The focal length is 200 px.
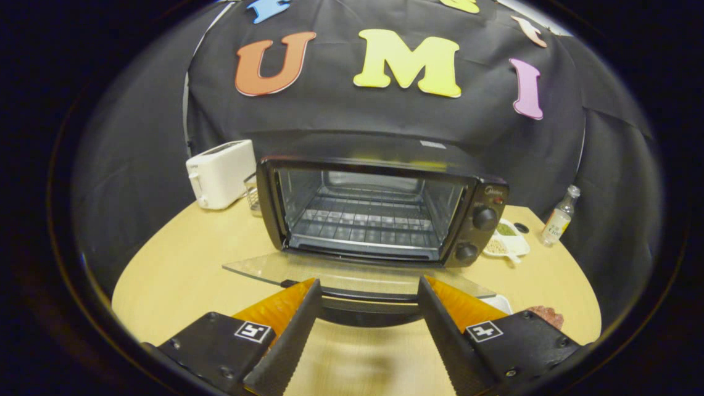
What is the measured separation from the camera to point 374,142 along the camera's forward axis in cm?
34.4

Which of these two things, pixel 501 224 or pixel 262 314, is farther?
pixel 501 224

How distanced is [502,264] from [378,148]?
0.369m

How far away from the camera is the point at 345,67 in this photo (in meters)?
0.504

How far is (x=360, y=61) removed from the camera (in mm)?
489

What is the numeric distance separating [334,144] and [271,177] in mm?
126

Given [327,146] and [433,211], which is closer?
[327,146]

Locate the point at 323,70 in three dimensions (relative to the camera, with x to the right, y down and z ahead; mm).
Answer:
(-108, -478, 514)

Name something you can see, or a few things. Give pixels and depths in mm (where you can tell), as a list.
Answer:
- wooden table [174, 276]
- small glass bottle [560, 217]
- white toaster [221, 173]: 443 mm
- toaster oven [382, 211]: 424 mm
- white plate [497, 301]: 190 mm
- dark handle [369, 305]

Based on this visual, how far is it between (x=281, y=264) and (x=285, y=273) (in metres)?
0.027

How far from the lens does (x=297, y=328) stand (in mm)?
81

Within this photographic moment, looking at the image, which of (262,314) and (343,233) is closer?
(262,314)

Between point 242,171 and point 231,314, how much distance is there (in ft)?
1.544

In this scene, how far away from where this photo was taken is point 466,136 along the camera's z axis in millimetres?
552

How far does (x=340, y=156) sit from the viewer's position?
0.250 meters

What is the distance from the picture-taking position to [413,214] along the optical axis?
1.323 ft

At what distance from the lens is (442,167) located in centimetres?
23.1

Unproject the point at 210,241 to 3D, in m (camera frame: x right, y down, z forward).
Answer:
(-0.332, 0.109, 0.359)
